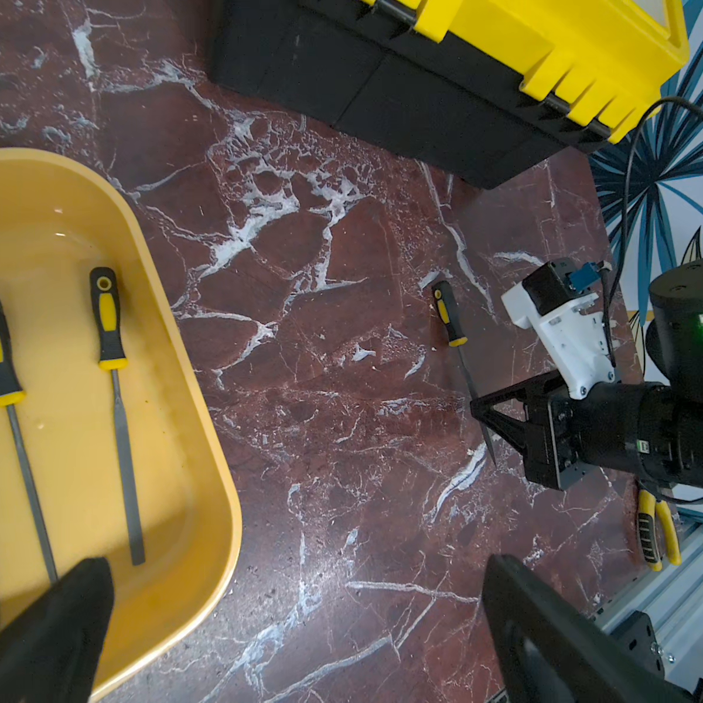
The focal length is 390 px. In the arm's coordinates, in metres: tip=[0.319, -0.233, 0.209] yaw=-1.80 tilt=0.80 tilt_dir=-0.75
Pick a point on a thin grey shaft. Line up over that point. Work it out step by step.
Thin grey shaft: pixel (14, 423)
Spot straight below the gripper: (165, 487)
Offset right in the picture: about -0.088 m
Offset up in the picture: about 0.038 m
Picture right, in the arm's axes = (cos(yaw), sin(yaw)) = (cos(-1.80), sin(-1.80)) = (-0.227, -0.974)
Picture up, in the arm's axes = (-sin(yaw), cos(yaw)) = (0.974, -0.227)
Move = offset right * picture right + offset up * picture up = -0.088 * (-0.227, -0.974) + 0.038 * (0.974, -0.227) = (0.057, 0.077) m
Target = tip + move = (0.319, -0.233) + (0.057, 0.077) = (0.376, -0.156) m
Distance to move = sqrt(0.057^2 + 0.077^2) = 0.096 m
Already lined up (within 0.02 m)? 0.096 >= 0.02, so no
